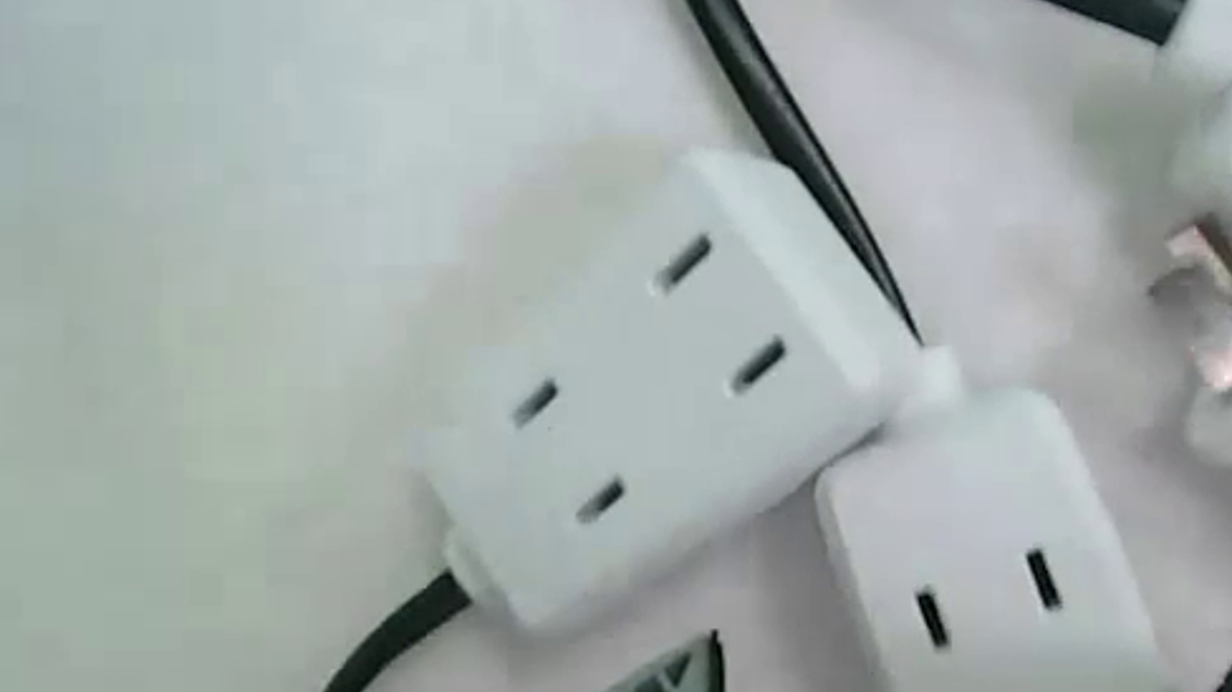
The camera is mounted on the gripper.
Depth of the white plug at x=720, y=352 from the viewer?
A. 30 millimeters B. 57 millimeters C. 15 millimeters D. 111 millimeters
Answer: D
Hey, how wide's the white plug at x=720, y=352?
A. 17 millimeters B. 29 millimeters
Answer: B
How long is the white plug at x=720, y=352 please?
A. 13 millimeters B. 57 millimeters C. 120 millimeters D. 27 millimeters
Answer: B
